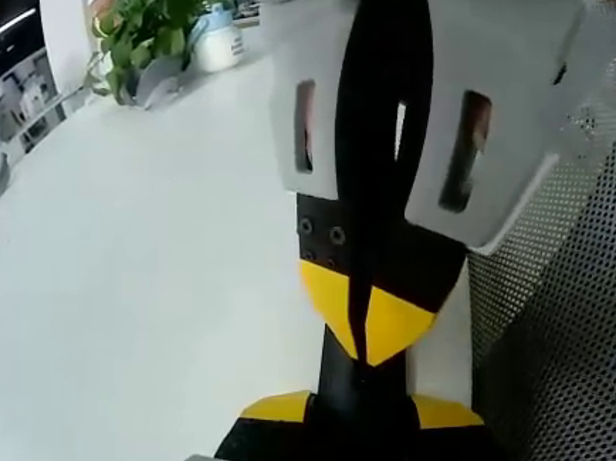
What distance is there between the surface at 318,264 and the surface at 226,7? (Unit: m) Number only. 0.677
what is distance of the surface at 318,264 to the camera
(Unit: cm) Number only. 9.9
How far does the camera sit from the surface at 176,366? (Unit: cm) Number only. 14.1
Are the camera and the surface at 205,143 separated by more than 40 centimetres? No
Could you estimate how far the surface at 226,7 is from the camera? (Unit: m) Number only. 0.509
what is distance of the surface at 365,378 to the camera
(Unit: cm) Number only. 10.2
